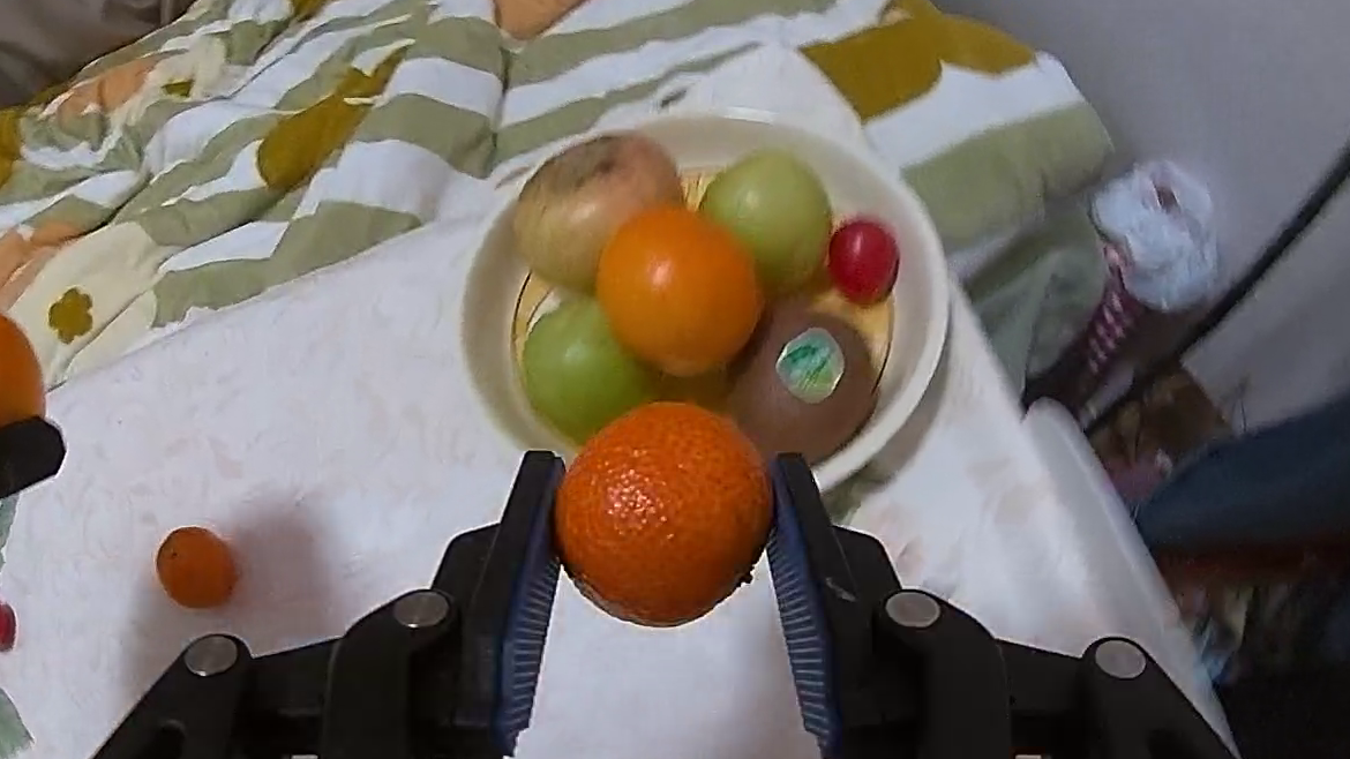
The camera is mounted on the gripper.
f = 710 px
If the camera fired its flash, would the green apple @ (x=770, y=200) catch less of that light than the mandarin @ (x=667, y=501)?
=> yes
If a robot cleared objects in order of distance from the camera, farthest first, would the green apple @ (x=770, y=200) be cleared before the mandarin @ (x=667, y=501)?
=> yes
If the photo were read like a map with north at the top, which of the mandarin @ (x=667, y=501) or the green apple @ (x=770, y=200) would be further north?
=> the green apple
